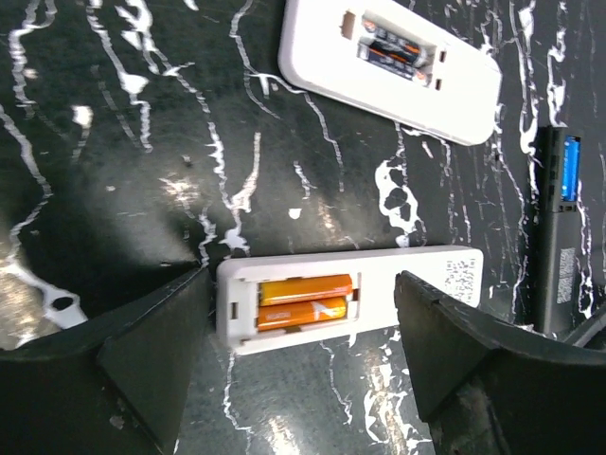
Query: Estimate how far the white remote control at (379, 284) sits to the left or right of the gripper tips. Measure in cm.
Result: right by 3.7
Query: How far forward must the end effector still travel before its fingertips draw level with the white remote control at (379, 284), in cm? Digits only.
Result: 1.2
